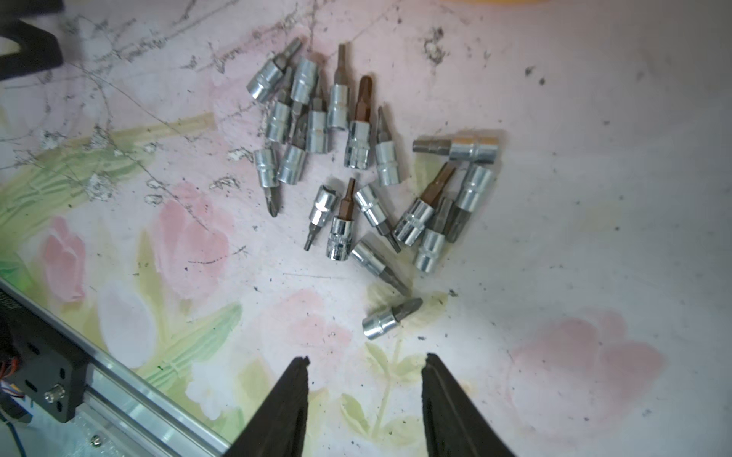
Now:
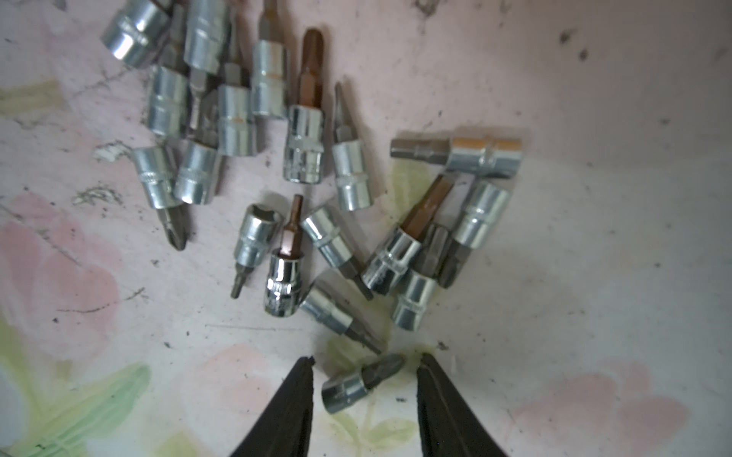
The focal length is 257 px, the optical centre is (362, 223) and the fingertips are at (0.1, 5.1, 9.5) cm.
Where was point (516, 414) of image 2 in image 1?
[514, 354]
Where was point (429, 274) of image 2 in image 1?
[439, 230]
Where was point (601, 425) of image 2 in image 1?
[588, 368]
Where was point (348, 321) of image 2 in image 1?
[382, 267]
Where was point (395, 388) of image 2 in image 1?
[417, 328]
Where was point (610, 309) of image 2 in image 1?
[583, 264]
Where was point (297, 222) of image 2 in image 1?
[351, 195]
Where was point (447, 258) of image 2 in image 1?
[453, 221]
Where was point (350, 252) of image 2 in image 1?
[385, 216]
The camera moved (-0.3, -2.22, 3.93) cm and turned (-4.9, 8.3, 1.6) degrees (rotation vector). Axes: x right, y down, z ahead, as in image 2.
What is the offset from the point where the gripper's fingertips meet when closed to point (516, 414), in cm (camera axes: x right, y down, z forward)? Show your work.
Same point in image 1: (514, 354)
Lens distortion: small
Without the rotation = (514, 354) rotated by (4.9, -8.3, -1.6) degrees = (466, 316)
Shift in y = 316 − 414 = -98 px
Pixels from centre = 316 − 223 = 93 px
Depth = (focal length × move down − pixels from centre × move ahead) / shift = (257 × (-2.22) − 93 × 3.93) / (-98) = (-570.54 − 365.49) / (-98) = -936.03 / (-98) = 9.6 cm
Right of the camera ≈ 5.7 cm
Down from the camera ≈ 6.7 cm
Offset = (right, down, depth) − fingertips = (5.7, 6.7, 9.6) − (0.1, 5.1, 9.5) = (5.6, 1.6, 0.1) cm
Between the fingers? no
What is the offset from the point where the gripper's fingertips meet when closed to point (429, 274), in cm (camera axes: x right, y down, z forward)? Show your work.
Same point in image 1: (439, 230)
Lens distortion: small
Without the rotation = (439, 230) rotated by (4.9, -8.3, -1.6) degrees = (400, 207)
Shift in y = 207 − 274 = -67 px
Pixels from centre = 207 − 223 = -16 px
Depth = (focal length × move down − pixels from centre × move ahead) / shift = (257 × (-2.22) − (-16) × 3.93) / (-67) = (-570.54 − (-62.88)) / (-67) = -507.66 / (-67) = 7.6 cm
Right of the camera = (x − centre x) × depth / focal length = (429 − 362) × 7.6 / 257 = 2.0 cm
Down from the camera = (y − centre y) × depth / focal length = (274 − 223) × 7.6 / 257 = 1.5 cm
Offset = (right, down, depth) − fingertips = (2.0, 1.5, 7.6) − (0.1, 5.1, 9.5) = (1.9, -3.6, -1.9) cm
Between the fingers? no
